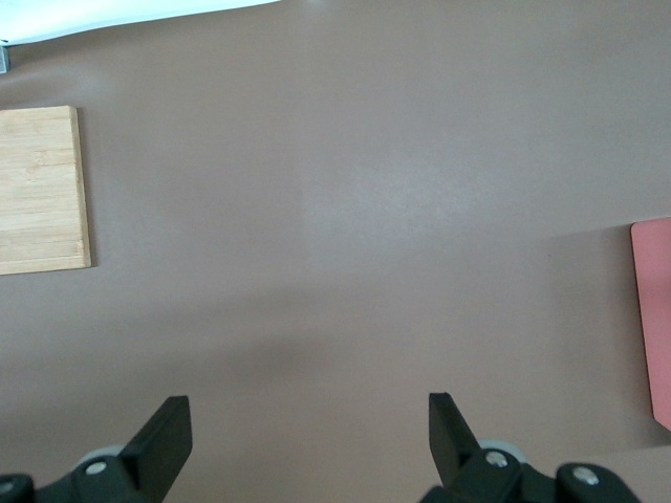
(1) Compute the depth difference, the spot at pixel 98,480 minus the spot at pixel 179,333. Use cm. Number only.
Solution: -51.2
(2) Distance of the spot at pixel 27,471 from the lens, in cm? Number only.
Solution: 61.8
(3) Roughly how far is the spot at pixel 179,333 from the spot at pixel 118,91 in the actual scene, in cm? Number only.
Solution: 37.7
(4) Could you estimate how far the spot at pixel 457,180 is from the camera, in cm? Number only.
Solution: 60.0
